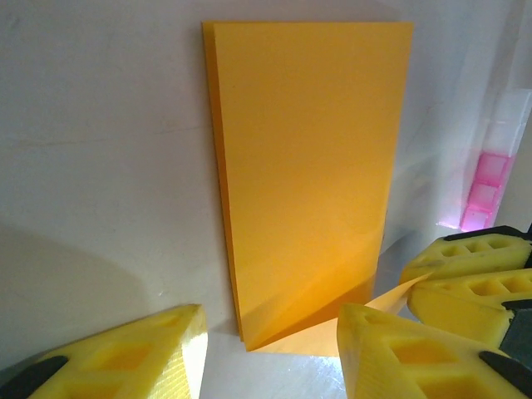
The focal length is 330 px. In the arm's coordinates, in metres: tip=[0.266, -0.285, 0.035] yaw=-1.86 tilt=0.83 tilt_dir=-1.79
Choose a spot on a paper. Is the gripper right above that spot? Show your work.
Paper: at (307, 95)
Spot straight below the gripper: (235, 296)
Error right in the image ~ 0.033 m
Error up in the image ~ 0.059 m
Image right, in the arm's axes = (cos(yaw), sin(yaw)) = (cos(-1.86), sin(-1.86)) = (-0.285, -0.958)
Image up, in the arm's axes = (-sin(yaw), cos(yaw)) = (0.958, -0.285)
Move = error right * image right + error up * image up = 0.033 * (-0.285, -0.958) + 0.059 * (0.958, -0.285) = (0.047, -0.048) m
Target = tip + move = (0.266, -0.285) + (0.047, -0.048) = (0.313, -0.333) m
Length of the move = sqrt(0.047**2 + (-0.048)**2) = 0.067 m
Lined up (within 0.02 m)? 0.067 >= 0.02, so no
